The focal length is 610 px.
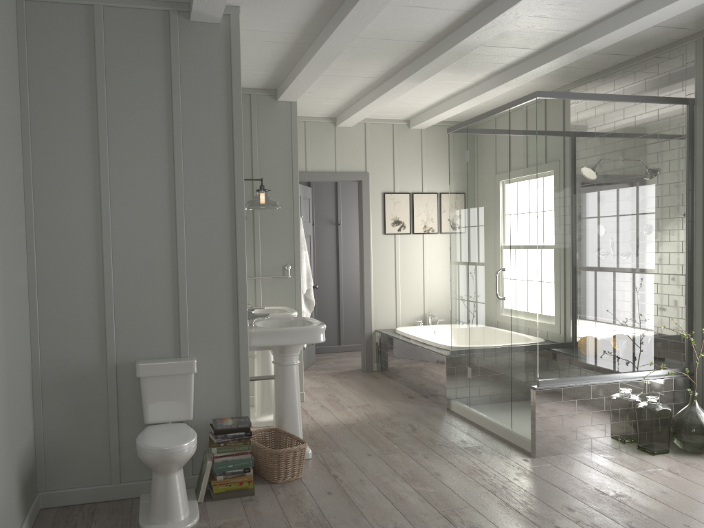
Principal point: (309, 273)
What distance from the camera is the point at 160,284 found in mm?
3439

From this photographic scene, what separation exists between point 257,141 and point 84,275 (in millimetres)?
2415

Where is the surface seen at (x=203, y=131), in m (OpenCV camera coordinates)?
(-0.61, -0.81, 3.46)

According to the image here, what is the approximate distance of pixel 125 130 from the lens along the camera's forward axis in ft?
11.0

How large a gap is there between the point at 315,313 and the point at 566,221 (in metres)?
4.33

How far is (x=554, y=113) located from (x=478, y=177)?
0.81 meters

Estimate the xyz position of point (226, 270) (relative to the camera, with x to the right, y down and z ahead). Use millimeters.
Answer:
(-482, -17, 3528)

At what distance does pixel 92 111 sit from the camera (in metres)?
3.32

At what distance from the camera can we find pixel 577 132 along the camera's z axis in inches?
156

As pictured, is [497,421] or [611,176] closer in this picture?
[611,176]

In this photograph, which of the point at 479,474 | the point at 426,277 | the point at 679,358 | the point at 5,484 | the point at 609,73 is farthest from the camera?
the point at 426,277

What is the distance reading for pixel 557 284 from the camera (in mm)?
3971

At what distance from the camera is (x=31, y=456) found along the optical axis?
322cm

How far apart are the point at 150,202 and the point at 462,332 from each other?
9.06 ft

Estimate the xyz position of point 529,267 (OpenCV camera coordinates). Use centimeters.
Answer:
(146, -4, 401)

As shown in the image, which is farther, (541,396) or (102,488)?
(541,396)

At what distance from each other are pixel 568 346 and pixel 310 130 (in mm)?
3601

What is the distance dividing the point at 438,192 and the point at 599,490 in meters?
4.05

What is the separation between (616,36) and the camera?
384 cm

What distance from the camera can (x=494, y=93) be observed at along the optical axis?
5.25 metres

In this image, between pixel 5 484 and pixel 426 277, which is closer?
pixel 5 484

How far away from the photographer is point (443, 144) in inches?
270

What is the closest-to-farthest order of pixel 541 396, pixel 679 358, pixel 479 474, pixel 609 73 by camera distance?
pixel 479 474 < pixel 541 396 < pixel 679 358 < pixel 609 73
